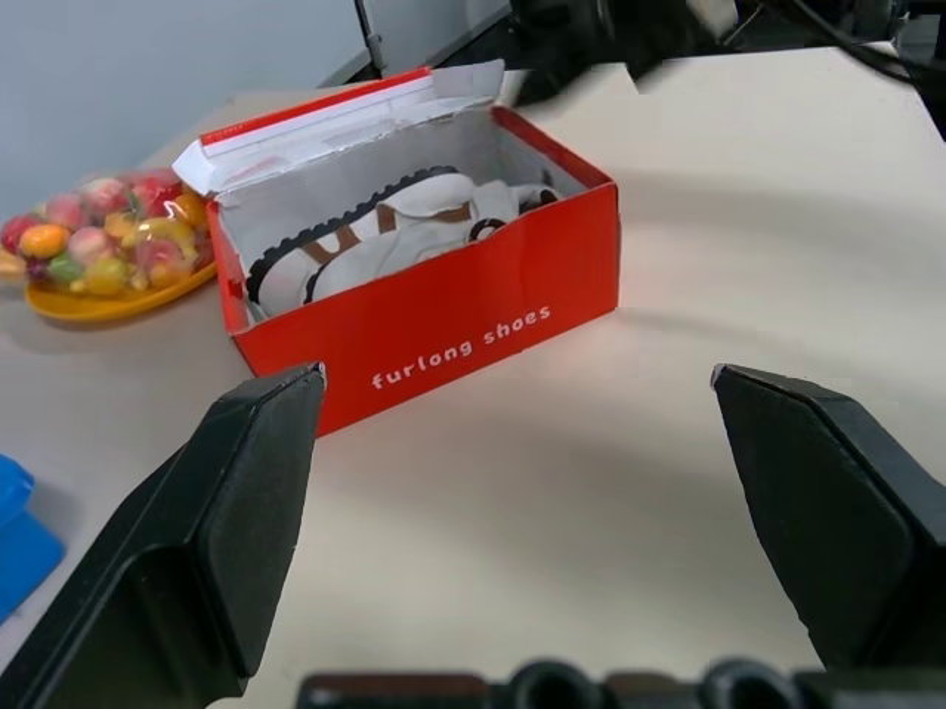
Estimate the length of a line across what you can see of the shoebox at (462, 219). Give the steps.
Real span ~ 20.0 cm
Edges: (220, 298), (604, 174)
Apparent span = sqrt((604 - 220)**2 + (298 - 174)**2) = 404 px
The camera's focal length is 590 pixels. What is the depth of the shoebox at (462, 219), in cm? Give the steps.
Depth = focal length * real span / apparent span = 590 * 20.0 / 404 = 29.2 cm
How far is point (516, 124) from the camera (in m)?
0.365
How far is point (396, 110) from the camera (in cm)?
43.8
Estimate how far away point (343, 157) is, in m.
0.377
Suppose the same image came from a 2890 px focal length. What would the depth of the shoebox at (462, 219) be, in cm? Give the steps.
Depth = focal length * real span / apparent span = 2890 * 20.0 / 404 = 143.1 cm
